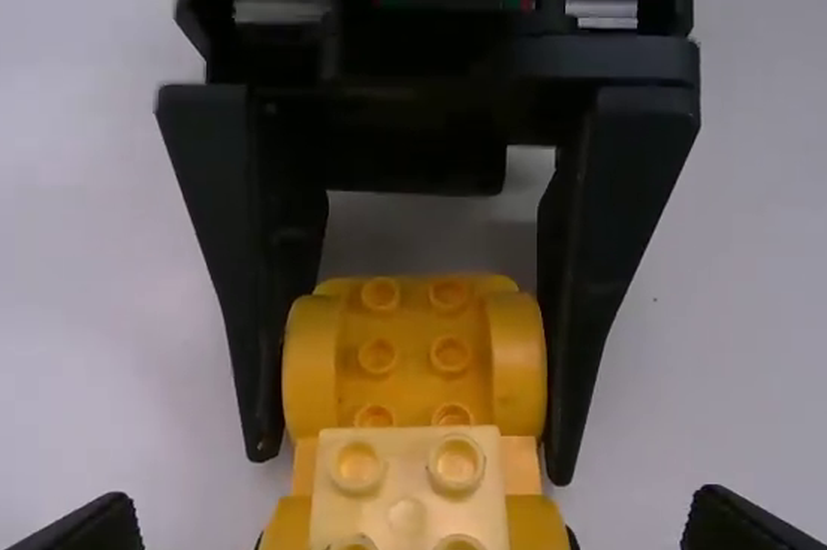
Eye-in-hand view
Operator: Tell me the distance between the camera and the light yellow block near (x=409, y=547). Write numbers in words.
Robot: nine centimetres
